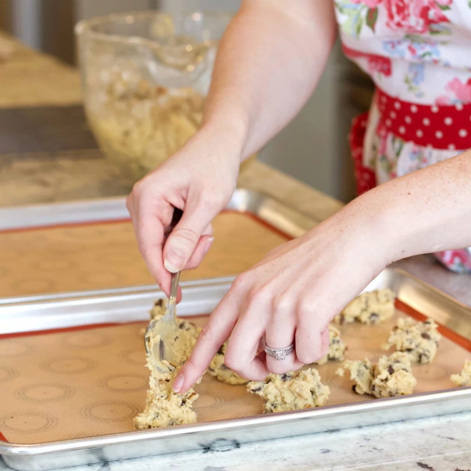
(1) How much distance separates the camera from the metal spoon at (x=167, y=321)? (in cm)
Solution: Approx. 86.2cm.
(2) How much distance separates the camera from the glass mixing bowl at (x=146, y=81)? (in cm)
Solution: Approx. 124.9cm.
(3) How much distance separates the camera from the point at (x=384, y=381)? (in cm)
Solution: Approx. 82.0cm.
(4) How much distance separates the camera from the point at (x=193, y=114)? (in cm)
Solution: Approx. 124.3cm.
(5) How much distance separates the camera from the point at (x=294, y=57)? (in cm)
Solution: Approx. 104.7cm.
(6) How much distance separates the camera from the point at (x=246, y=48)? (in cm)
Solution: Approx. 101.5cm.
